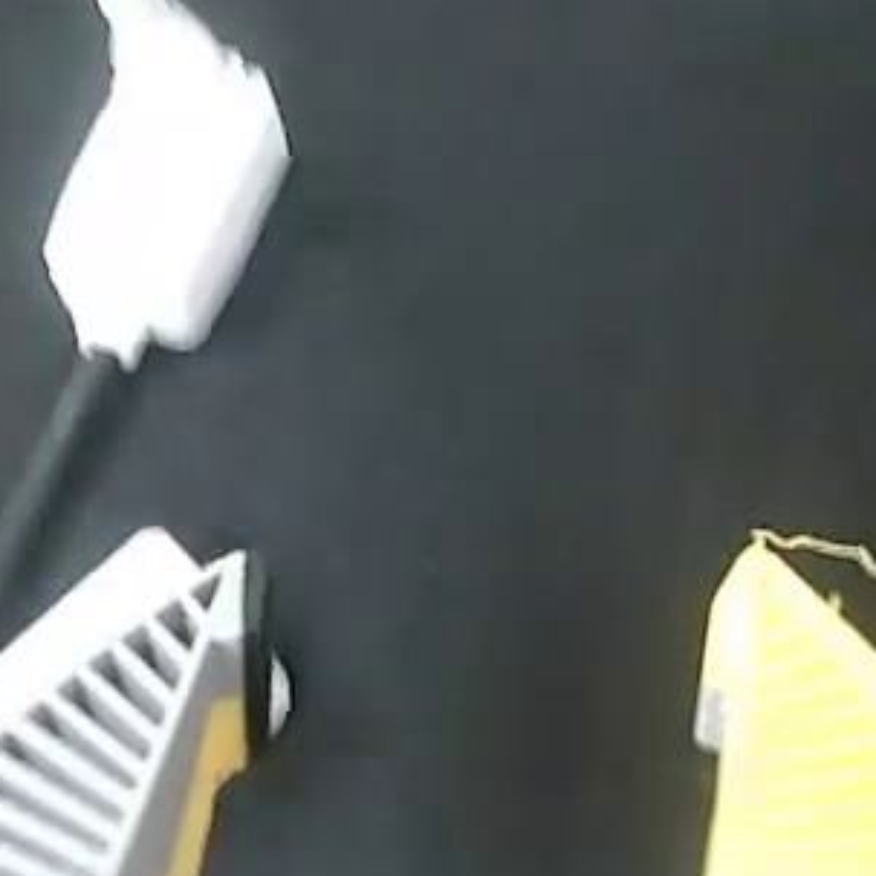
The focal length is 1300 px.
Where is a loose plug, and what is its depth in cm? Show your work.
Location: (169, 215)
Edges: (83, 146), (286, 172)
Apparent span = √((286 − 83)² + (172 − 146)²) = 205 px
Physical span ≈ 3.9 cm
Distance = focal length × physical span ÷ apparent span = 1300 × 3.9 ÷ 205 = 24.7 cm
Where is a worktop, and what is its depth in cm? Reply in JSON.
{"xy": [727, 215], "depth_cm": 23.7}
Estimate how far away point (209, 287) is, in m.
0.235
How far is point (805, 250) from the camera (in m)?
0.229
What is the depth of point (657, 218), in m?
0.238
